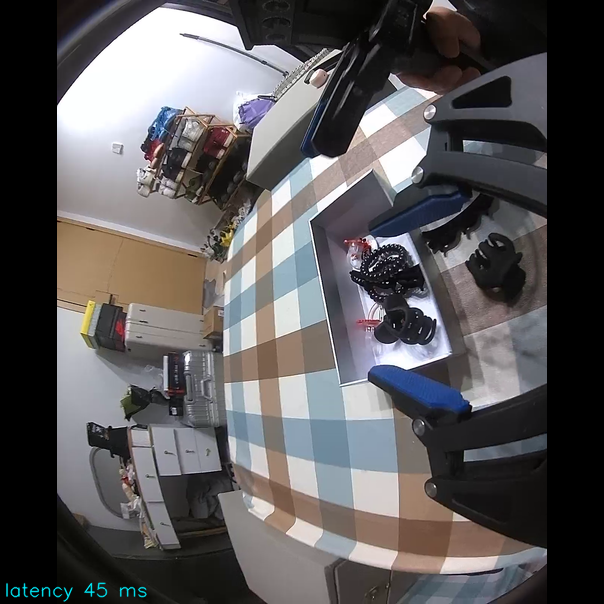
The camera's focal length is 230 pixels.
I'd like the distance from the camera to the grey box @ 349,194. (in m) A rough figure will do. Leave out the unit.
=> 0.22
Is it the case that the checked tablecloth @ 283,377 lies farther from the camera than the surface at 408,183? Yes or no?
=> yes
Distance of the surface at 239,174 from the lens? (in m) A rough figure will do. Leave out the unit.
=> 1.37
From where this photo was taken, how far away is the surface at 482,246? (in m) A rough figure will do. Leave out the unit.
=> 0.14
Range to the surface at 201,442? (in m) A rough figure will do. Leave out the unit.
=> 1.22
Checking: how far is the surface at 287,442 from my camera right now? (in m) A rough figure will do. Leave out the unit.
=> 0.31
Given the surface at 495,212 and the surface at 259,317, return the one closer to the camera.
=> surface at 495,212
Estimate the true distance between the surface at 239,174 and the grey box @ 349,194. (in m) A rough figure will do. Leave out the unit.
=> 1.48
